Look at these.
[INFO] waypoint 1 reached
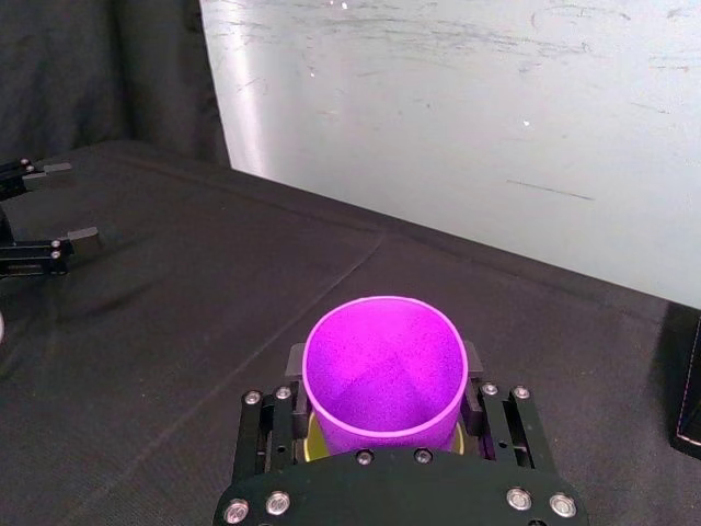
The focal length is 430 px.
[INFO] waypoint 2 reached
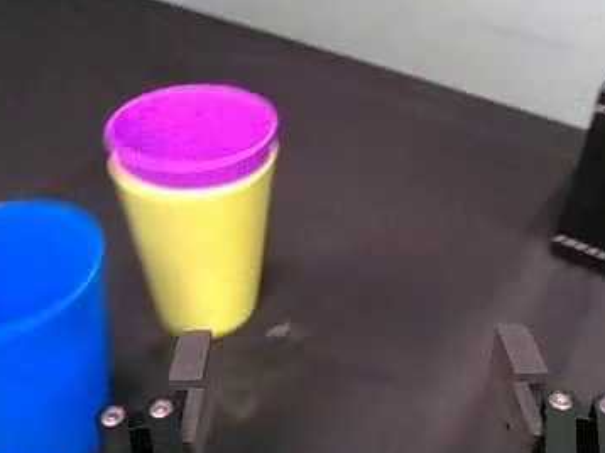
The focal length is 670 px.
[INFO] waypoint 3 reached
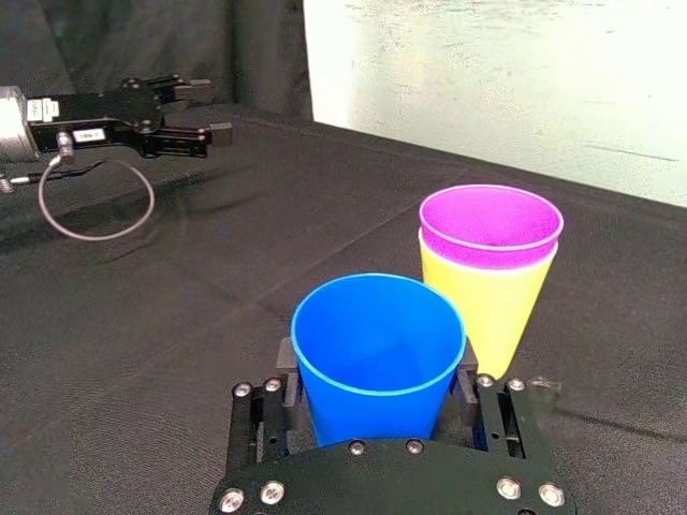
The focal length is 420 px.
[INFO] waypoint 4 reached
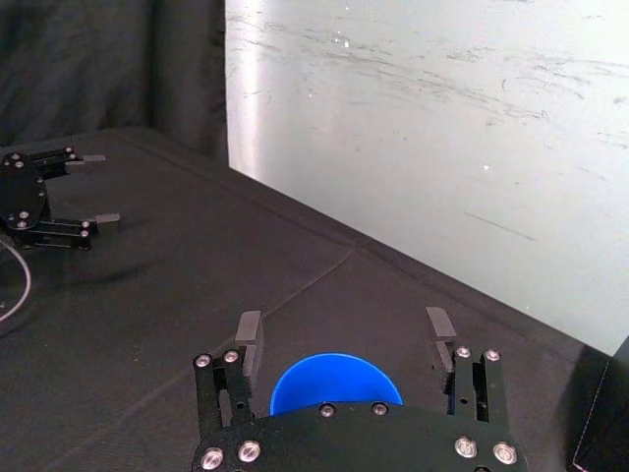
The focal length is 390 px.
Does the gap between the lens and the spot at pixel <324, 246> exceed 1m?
No.
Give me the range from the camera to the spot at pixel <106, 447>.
Depth: 0.257m.
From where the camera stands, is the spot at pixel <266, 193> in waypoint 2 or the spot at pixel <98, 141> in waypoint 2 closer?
That's the spot at pixel <266, 193> in waypoint 2.
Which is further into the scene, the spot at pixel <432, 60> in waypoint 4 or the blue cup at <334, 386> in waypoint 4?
The spot at pixel <432, 60> in waypoint 4.
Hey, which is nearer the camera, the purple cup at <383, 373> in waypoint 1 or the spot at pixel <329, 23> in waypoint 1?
I'd say the purple cup at <383, 373> in waypoint 1.
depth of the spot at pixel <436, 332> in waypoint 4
Depth: 0.167m.
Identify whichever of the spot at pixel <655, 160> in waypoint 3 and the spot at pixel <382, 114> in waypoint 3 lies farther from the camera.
The more distant is the spot at pixel <382, 114> in waypoint 3.
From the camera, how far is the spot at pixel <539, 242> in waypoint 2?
Looks like 0.349m.
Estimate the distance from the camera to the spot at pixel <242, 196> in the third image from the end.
I'd estimate 0.243m.
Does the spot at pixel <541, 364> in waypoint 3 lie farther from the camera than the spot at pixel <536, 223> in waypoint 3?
Yes.
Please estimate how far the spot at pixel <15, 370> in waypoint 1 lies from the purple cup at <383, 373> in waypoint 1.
They're about 0.292m apart.
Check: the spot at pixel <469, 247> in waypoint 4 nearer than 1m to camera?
Yes.
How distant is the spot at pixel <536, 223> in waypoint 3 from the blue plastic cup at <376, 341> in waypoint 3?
Around 0.097m.
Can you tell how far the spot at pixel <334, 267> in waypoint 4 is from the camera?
It's roughly 0.443m from the lens.
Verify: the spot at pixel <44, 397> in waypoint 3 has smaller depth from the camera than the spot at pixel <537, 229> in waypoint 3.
No.
